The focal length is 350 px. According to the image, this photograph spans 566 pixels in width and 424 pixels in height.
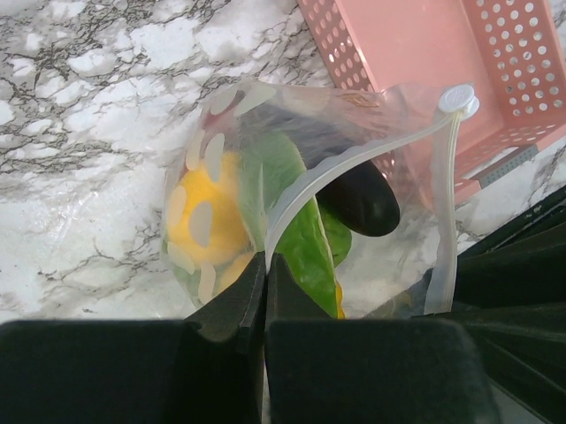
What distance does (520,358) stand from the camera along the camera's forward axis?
0.151 metres

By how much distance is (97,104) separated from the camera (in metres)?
0.317

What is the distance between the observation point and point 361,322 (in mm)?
33

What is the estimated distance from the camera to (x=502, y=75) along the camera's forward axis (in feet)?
1.339

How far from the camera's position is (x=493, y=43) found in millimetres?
402

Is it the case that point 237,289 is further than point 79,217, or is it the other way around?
point 79,217

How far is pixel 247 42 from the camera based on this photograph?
0.347 meters

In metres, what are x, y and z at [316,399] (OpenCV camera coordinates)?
(0.003, 0.015, 0.029)

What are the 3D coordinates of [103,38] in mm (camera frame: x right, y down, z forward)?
(-167, -163, 313)

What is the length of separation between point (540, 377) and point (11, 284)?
0.398 meters

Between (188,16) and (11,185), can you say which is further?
(188,16)

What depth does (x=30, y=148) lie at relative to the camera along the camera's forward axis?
0.307 meters

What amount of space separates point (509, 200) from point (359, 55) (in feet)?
1.001

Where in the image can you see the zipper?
[354, 159]

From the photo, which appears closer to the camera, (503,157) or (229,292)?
(229,292)

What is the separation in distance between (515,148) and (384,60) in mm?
171

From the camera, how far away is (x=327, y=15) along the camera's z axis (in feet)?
1.027

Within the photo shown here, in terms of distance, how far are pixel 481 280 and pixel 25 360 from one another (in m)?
0.203
